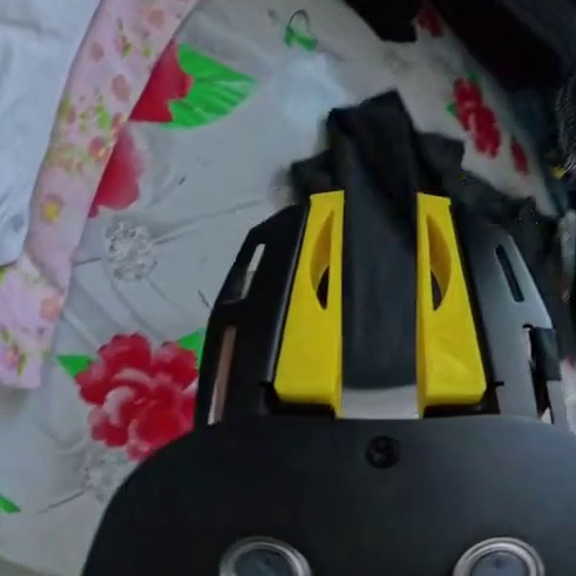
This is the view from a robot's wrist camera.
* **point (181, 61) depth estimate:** 19.9 centimeters
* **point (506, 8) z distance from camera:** 27.0 centimeters
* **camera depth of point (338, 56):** 27.1 centimeters
